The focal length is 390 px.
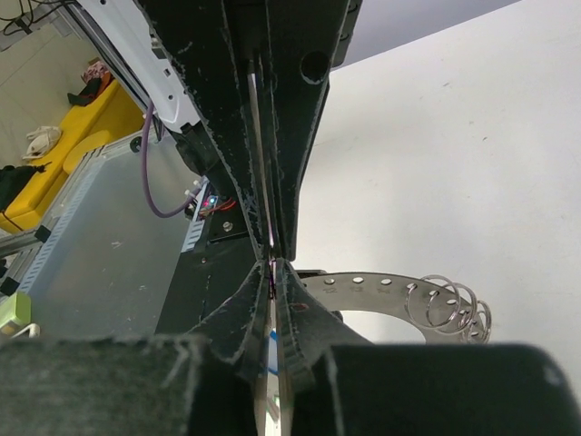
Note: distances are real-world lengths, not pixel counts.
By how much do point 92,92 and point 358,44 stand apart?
110.66 inches

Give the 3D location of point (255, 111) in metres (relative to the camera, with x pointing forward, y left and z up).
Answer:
(0.113, 0.010, 0.031)

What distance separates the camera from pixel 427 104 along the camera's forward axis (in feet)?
1.75

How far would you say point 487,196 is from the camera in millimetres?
397

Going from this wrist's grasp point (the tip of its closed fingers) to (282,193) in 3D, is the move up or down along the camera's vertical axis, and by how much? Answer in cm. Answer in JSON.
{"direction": "up", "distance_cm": 2.7}

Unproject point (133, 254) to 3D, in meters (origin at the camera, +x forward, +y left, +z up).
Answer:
(0.594, 0.242, -0.057)

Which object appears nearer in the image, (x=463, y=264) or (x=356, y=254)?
(x=463, y=264)

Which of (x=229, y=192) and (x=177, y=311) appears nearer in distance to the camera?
(x=177, y=311)

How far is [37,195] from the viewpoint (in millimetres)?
2157

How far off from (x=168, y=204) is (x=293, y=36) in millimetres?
585

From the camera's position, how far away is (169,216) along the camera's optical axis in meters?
0.60

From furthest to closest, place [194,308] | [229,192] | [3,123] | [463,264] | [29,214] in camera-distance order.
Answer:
[3,123]
[29,214]
[229,192]
[194,308]
[463,264]

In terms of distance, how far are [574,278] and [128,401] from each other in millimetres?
372

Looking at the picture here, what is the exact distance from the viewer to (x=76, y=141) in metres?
2.43

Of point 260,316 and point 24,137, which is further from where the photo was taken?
point 24,137

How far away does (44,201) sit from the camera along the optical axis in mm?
2184

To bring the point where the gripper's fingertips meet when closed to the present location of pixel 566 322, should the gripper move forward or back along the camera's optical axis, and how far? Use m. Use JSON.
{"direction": "forward", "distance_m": 0.147}

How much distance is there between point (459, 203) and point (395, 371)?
1.346 feet

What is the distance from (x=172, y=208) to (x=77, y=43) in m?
3.27

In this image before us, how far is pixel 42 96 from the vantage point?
2745mm

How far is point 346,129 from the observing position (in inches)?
22.63

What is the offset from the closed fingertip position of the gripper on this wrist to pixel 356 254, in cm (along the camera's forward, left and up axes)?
(26.9, -7.6, -2.0)

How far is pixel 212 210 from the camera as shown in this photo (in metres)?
0.57

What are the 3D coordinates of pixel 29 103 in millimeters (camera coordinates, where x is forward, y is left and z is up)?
(2646, 1819, 800)

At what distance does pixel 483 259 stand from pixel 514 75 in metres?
0.28

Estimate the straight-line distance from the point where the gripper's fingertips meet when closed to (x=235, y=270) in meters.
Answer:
0.34

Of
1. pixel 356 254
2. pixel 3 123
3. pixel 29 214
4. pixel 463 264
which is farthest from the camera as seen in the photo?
pixel 3 123
